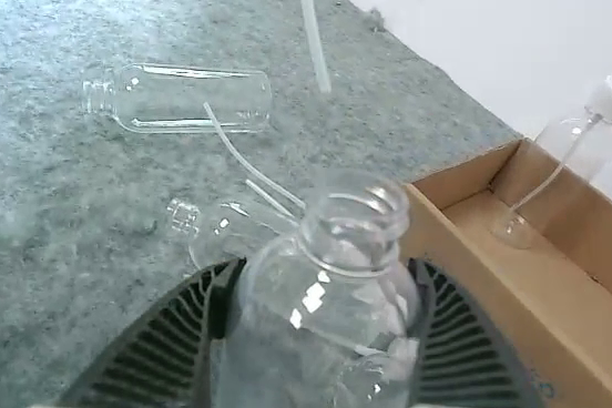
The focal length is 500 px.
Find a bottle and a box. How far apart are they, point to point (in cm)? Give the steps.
Bottle: at (318, 350), depth ~ 10.6 cm
Box: at (572, 298), depth ~ 32.7 cm
Gap in the image plane ~ 17.5 cm
Depth gap = 32.7 - 10.6 = 22.1 cm
Distance = sqrt(gap in the image plane**2 + depth gap**2) = sqrt(17.5**2 + 22.1**2) = 28.2 cm
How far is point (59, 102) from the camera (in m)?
0.305
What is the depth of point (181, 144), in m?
0.312
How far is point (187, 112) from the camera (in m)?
0.339
